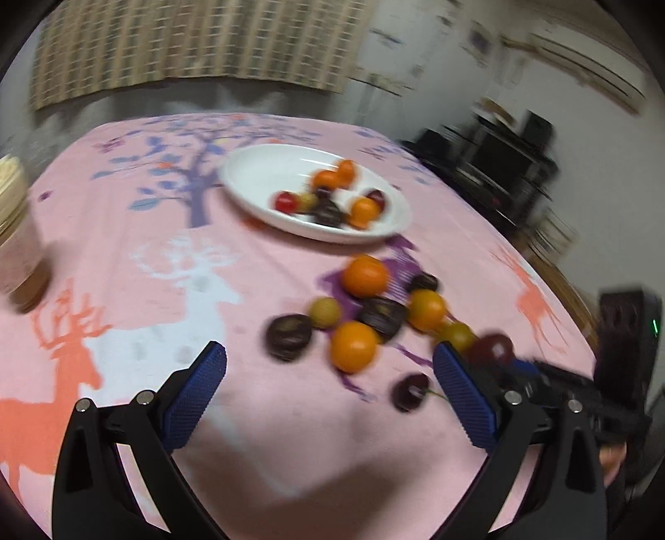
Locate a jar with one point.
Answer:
(17, 233)

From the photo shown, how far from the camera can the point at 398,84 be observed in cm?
107.6

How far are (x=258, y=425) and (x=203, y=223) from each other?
8.01 inches

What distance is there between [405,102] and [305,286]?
4.707 feet

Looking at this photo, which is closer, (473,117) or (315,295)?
(315,295)

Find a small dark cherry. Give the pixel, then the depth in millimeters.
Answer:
(410, 391), 157 millimeters

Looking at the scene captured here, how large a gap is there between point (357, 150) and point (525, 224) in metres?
1.129

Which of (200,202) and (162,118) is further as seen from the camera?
(162,118)

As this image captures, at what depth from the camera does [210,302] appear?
0.612 feet

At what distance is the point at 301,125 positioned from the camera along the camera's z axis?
2.022ft

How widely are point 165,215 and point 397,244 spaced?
0.282 meters

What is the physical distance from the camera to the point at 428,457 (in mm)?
137

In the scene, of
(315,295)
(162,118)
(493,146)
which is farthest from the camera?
(493,146)

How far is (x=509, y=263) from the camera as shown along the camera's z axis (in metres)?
0.388

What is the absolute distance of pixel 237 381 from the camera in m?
0.150

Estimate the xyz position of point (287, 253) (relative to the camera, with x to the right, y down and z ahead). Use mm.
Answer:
(-40, -20, 247)

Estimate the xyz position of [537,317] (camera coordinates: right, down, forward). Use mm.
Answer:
(328, 70, 298)

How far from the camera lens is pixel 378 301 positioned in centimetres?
21.4

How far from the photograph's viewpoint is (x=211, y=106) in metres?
0.838
